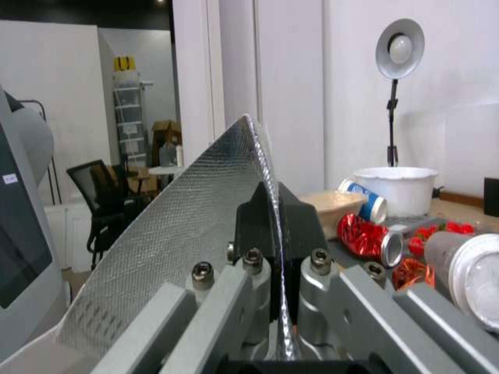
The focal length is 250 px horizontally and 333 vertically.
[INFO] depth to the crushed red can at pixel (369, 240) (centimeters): 48.7
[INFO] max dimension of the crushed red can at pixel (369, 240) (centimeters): 13.0
